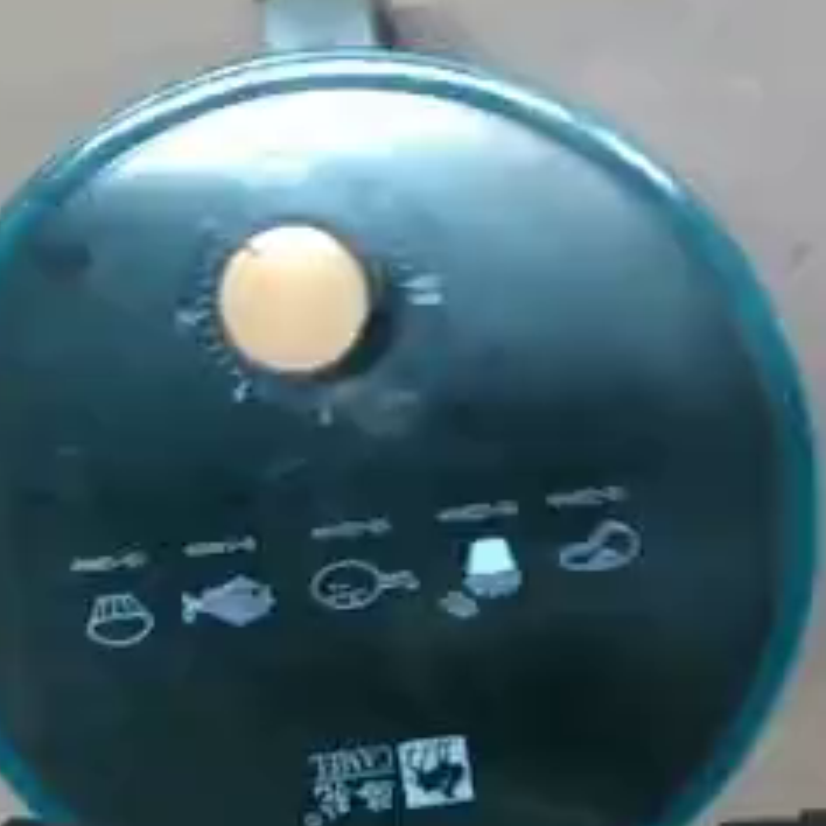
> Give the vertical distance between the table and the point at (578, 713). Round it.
Approximately 26 cm.
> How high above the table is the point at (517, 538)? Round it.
Approximately 26 cm.
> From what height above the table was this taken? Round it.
Approximately 56 cm.
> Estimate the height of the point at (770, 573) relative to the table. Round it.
Approximately 26 cm.
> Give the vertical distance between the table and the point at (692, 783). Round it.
Approximately 26 cm.
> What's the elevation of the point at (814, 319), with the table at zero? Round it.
Approximately 0 cm.
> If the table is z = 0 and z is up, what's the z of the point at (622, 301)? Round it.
Approximately 26 cm.
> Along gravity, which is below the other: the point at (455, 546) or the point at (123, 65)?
The point at (123, 65).
